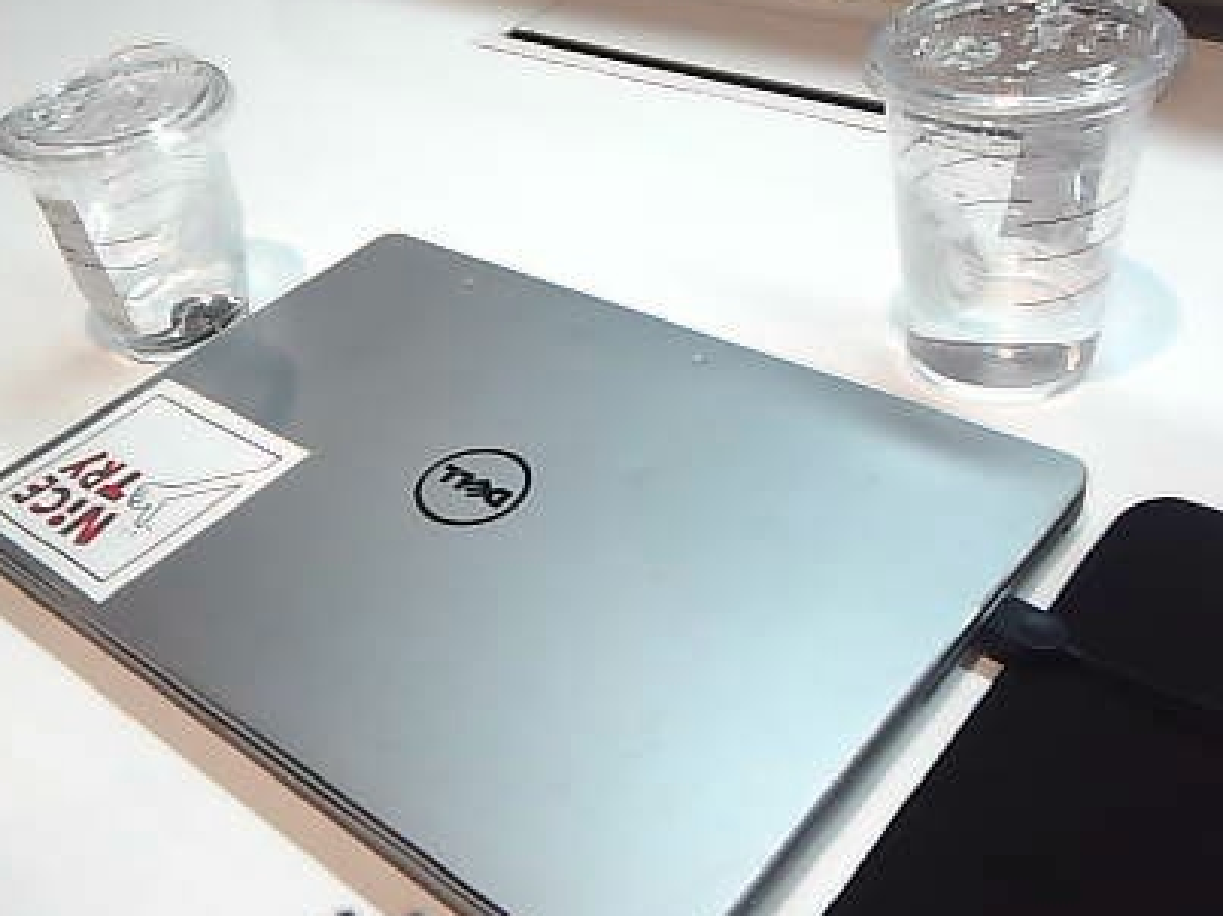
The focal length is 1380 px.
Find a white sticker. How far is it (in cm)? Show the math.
Location: (165, 465)
Edge pixels: (28, 557), (234, 413)
Span in the image = sqrt((234 - 28)^2 + (557 - 413)^2) = 251 px
True span: about 9.1 cm
Distance from the camera = focal length * true span / span in the image = 1380 * 9.1 / 251 = 50.0 cm
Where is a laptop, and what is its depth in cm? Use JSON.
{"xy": [569, 580], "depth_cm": 42.1}
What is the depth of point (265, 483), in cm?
48.3
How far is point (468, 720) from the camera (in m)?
0.384
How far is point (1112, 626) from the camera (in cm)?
39.4
